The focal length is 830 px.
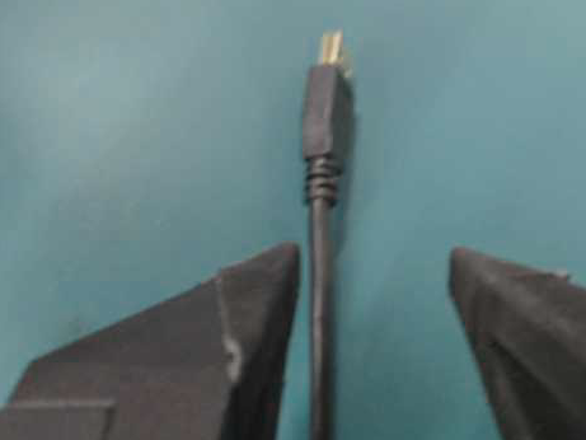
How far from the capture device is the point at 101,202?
0.207 m

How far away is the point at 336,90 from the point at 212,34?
4.4cm

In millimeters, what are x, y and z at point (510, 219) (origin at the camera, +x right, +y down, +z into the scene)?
(61, 0, 229)

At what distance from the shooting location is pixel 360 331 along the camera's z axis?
0.204 m

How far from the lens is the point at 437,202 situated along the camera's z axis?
0.226 metres

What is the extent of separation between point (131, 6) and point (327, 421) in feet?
0.424

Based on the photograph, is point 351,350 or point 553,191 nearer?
point 351,350

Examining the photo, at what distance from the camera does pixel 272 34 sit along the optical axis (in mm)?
243

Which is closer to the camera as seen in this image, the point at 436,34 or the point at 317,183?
the point at 317,183

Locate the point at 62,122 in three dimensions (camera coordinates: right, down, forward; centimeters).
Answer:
(-5.9, -2.5, 21.6)

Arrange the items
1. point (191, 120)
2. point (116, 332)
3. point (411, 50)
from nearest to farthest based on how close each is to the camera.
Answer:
1. point (116, 332)
2. point (191, 120)
3. point (411, 50)

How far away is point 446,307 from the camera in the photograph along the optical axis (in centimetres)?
21.3

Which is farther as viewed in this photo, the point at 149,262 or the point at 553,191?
the point at 553,191

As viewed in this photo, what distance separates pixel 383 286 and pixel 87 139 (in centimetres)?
8.5

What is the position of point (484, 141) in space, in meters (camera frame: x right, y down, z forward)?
(0.056, -0.023, 0.240)

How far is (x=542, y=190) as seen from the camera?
0.773 ft

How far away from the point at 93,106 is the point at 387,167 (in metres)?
0.081

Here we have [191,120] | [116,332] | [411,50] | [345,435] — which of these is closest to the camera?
[116,332]

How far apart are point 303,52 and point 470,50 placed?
5.4 centimetres

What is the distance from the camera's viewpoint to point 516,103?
0.249 meters

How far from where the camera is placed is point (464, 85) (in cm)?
24.8

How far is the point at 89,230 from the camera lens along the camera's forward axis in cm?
20.3
